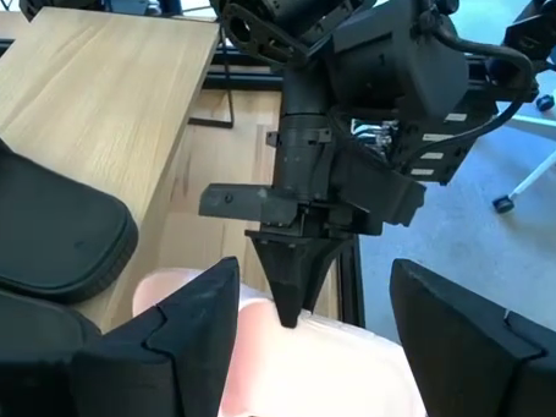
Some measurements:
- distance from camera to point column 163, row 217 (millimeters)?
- 450 mm, roughly.
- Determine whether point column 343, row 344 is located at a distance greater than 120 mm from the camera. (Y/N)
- Y.
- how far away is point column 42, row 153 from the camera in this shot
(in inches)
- I'd estimate 12.1 in.
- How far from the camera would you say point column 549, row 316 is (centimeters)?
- Its depth is about 120.9 cm.
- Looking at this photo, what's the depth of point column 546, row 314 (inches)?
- Depth: 47.7 in.
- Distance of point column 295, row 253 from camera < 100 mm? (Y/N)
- N.
